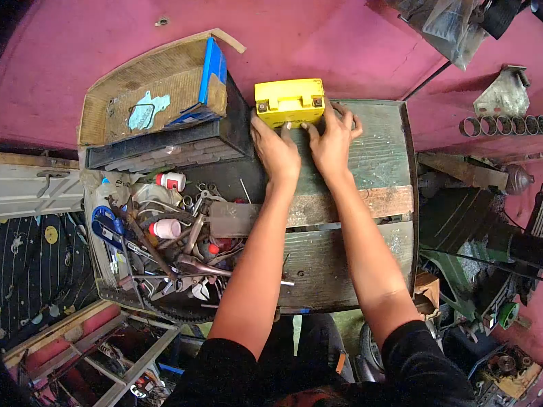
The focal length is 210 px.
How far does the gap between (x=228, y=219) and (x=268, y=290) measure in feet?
0.505

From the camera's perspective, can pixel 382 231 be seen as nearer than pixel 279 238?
No

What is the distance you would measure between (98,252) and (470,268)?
1.459 m

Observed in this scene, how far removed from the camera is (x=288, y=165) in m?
0.370

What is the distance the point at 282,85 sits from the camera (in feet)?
1.045

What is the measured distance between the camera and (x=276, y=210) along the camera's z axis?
1.181 ft

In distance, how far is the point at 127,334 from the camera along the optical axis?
3.381 feet

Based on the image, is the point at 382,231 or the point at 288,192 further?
the point at 382,231

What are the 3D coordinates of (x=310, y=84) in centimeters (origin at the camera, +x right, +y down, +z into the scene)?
(6.4, -20.2, 31.4)

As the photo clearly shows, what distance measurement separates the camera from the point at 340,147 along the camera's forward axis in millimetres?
363

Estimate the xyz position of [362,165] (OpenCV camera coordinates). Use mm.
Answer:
(204, -87, 439)

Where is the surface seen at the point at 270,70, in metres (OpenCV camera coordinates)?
(-0.006, -0.250, 0.339)

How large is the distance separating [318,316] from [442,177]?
3.356 feet

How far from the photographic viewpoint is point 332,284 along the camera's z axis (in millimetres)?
461

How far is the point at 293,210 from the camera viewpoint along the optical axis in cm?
46.2

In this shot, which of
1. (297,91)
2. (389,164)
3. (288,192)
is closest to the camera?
(297,91)

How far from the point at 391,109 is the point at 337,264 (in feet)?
1.317

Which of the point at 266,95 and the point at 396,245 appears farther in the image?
the point at 396,245

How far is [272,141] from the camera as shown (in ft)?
1.212

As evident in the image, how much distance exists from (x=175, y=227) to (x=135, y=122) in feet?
0.718

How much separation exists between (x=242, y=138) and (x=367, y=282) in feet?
1.143

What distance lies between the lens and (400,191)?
430 mm

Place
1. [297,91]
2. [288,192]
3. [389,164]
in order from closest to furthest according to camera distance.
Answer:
[297,91] → [288,192] → [389,164]
